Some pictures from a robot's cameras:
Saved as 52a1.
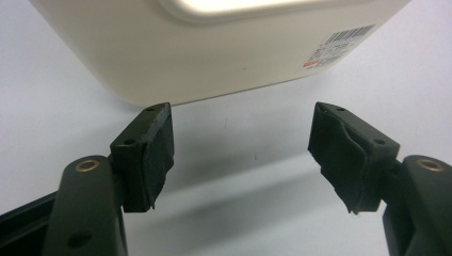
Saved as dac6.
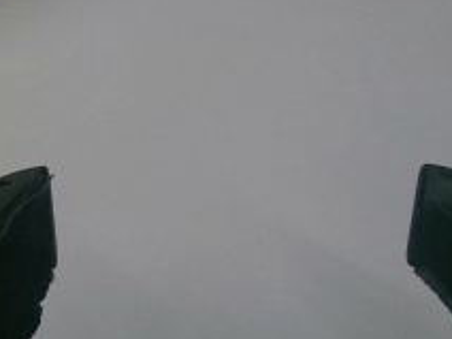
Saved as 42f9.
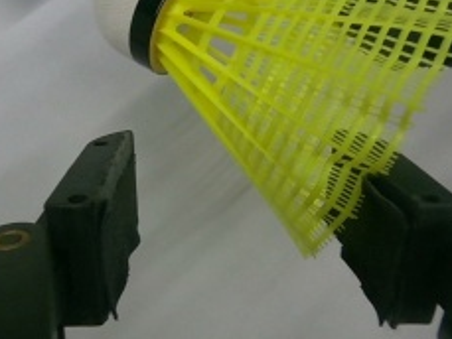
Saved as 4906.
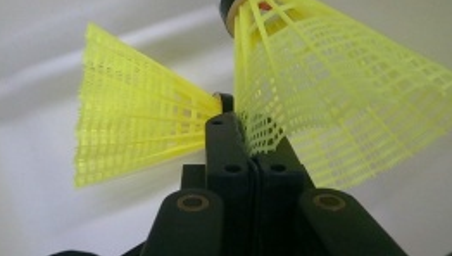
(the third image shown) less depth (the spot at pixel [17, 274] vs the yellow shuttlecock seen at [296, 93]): the spot at pixel [17, 274]
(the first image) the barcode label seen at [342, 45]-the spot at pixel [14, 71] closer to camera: the barcode label seen at [342, 45]
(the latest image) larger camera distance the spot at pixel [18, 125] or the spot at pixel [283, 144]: the spot at pixel [18, 125]
